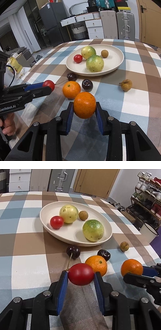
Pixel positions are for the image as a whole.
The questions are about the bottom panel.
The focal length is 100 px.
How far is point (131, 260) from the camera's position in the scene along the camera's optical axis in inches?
6.27

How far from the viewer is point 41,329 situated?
0.043 metres

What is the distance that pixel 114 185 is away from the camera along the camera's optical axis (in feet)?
6.653

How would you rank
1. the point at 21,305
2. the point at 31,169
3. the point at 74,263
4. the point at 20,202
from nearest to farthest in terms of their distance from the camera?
1. the point at 21,305
2. the point at 74,263
3. the point at 20,202
4. the point at 31,169

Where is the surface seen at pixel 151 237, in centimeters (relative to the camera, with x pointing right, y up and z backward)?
(88.4, 14.1, -103.4)

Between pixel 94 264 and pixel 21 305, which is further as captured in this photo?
pixel 94 264

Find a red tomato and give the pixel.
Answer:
[81,274]

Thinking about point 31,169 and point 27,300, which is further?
point 31,169

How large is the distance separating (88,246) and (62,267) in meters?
0.083

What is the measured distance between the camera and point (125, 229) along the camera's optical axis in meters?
0.360

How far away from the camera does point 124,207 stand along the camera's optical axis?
1.723 meters

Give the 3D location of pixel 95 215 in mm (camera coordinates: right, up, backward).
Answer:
(50, 115, -321)

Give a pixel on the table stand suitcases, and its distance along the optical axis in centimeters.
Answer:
(64, 173), 116.3 centimeters

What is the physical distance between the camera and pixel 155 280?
0.114 m

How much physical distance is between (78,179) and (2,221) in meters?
2.071

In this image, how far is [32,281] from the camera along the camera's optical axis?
141 millimetres

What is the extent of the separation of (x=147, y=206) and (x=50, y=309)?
166.7 centimetres

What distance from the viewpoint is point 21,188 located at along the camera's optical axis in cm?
114.7

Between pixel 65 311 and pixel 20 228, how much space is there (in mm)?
201

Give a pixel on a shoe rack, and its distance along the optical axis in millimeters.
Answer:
[154,194], 986 millimeters
